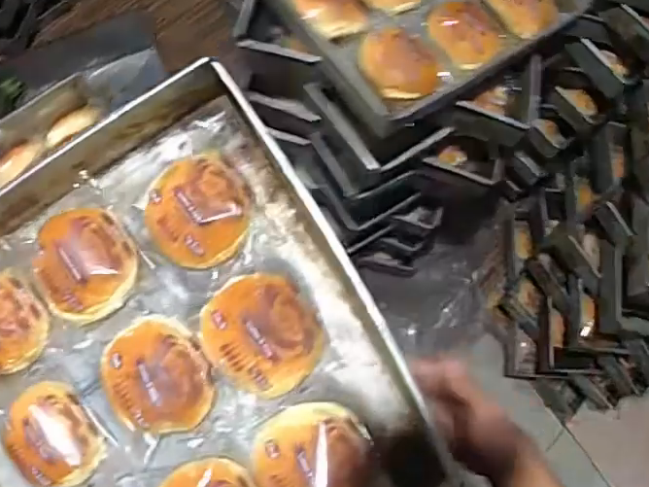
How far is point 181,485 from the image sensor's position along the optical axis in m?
0.455

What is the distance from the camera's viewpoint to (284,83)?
0.927 metres

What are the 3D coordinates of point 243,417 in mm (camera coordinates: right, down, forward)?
(-66, 150, 501)

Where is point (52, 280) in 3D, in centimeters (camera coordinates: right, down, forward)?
(-23.9, 3.3, 48.9)

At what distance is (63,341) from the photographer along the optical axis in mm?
513

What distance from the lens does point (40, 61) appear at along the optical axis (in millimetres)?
1551

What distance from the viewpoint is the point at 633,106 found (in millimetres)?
1100

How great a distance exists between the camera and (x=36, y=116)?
73.8 cm

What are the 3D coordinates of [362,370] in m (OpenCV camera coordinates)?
(0.035, 0.107, 0.506)

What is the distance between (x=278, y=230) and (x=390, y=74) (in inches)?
11.64

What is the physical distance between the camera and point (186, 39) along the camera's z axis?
1.640 m

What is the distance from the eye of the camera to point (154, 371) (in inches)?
18.59

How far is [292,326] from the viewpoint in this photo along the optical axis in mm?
476
